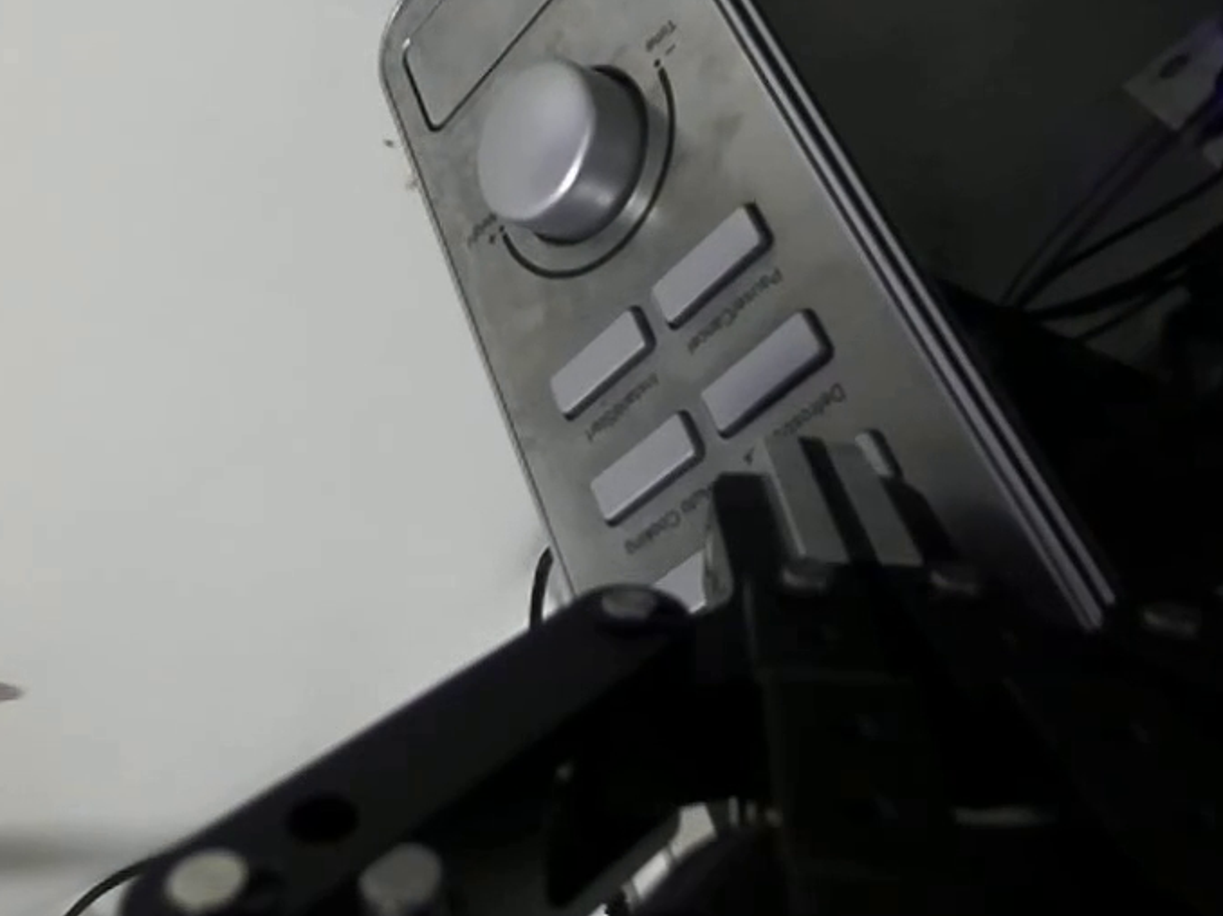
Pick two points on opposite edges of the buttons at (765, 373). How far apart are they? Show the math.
Actual span: about 2.2 cm
Edges: (713, 415), (820, 330)
Span in pixels = sqrt((820 - 713)^2 + (415 - 330)^2) = 137 px
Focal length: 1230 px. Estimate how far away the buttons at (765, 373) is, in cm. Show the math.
Depth = focal length * actual span / span in pixels = 1230 * 2.2 / 137 = 19.8 cm
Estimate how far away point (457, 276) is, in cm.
24.7
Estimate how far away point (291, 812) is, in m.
0.094
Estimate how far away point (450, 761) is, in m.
0.100
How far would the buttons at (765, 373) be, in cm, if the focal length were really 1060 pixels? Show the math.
Depth = focal length * actual span / span in pixels = 1060 * 2.2 / 137 = 17.0 cm
